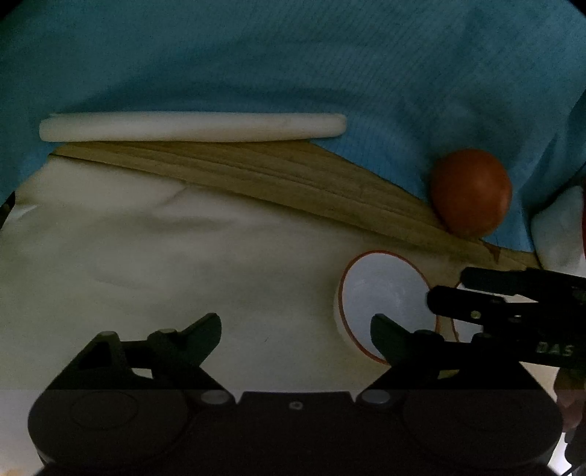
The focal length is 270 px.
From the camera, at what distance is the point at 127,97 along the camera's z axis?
0.138 meters

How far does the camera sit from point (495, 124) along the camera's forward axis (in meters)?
0.158

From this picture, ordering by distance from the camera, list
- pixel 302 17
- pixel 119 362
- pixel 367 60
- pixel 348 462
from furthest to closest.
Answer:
pixel 367 60
pixel 302 17
pixel 119 362
pixel 348 462

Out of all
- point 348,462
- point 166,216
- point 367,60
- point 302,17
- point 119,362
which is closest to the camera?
point 348,462

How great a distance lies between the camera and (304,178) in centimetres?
17.7

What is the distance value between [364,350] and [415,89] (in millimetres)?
194

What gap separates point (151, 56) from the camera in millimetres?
121

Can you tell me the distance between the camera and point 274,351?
170mm

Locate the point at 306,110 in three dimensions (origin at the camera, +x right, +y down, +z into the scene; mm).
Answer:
(6, -109, 189)

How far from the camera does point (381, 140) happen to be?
0.673 feet

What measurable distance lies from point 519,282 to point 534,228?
16.4 centimetres

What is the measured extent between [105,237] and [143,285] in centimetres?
5.2

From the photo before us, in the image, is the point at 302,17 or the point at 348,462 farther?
the point at 302,17

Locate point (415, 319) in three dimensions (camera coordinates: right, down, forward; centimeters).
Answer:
(9.1, 5.2, 19.6)

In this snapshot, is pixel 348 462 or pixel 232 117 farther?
pixel 232 117

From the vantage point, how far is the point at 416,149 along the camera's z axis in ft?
0.671

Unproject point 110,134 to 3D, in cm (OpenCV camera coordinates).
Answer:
(-11.9, -7.5, 13.2)

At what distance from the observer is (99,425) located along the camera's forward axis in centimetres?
3.9

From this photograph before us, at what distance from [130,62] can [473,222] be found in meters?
0.264

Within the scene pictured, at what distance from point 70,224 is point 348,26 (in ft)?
0.812

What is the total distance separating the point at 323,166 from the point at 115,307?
0.172m

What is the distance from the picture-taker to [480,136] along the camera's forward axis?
6.75 inches

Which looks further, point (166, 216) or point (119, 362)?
point (166, 216)
